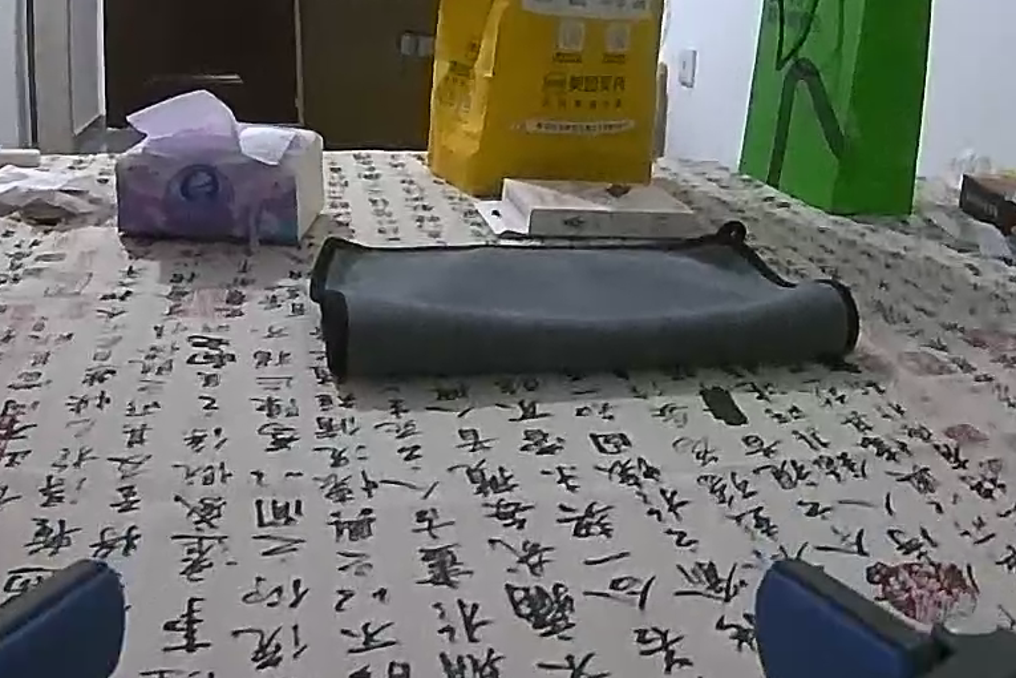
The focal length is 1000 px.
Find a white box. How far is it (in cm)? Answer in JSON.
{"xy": [594, 208], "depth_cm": 71.9}
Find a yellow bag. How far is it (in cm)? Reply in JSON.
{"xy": [554, 11], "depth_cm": 75.9}
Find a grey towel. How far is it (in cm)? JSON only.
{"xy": [581, 310], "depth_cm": 52.6}
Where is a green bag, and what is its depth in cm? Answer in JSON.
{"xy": [840, 64], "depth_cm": 81.6}
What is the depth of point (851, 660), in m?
0.106
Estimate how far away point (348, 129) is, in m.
1.505
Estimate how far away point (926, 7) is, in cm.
79.2
